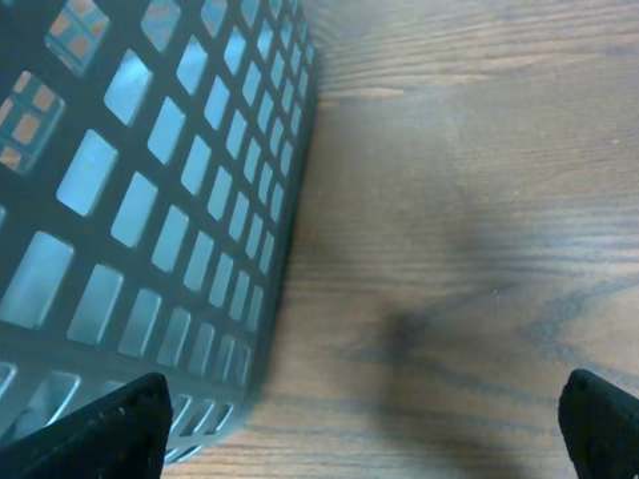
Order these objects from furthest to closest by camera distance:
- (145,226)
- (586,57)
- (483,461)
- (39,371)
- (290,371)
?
1. (586,57)
2. (290,371)
3. (483,461)
4. (145,226)
5. (39,371)

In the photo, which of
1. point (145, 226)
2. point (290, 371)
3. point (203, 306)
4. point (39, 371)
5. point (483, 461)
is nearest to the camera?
point (39, 371)

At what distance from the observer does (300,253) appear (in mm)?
326

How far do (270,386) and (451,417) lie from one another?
0.385 feet

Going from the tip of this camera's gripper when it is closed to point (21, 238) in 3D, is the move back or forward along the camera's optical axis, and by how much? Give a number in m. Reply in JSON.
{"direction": "forward", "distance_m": 0.028}

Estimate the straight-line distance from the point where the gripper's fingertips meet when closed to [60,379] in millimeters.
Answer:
99

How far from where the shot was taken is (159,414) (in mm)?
96

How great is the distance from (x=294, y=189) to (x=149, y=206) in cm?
16.8

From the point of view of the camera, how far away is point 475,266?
277 millimetres

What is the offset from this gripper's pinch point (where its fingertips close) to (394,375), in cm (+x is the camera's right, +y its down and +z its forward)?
(3.7, 5.1, 17.0)

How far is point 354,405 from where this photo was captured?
10.44 inches

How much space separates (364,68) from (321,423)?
0.980ft

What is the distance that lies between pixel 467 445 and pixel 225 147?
208 mm

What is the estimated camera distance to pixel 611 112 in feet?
0.95

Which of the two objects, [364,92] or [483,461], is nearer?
[483,461]

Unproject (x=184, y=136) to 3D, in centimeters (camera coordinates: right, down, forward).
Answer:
(-5.6, -4.3, 18.8)

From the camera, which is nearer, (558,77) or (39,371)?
(39,371)

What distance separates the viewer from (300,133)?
33.5 cm

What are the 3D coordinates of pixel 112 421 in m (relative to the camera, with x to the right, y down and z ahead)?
(-0.035, 0.031, 0.078)

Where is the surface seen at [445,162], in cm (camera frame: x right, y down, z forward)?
(9.5, -5.8, 31.9)

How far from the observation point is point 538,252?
266 mm

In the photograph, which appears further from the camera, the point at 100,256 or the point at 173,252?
the point at 173,252

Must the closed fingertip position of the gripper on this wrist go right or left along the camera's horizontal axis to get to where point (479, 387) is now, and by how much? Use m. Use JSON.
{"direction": "right", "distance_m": 0.085}

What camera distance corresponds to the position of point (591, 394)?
0.09 m

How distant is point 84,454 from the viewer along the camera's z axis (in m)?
0.07

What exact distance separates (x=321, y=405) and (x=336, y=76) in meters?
0.28

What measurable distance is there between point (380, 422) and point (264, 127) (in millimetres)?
191
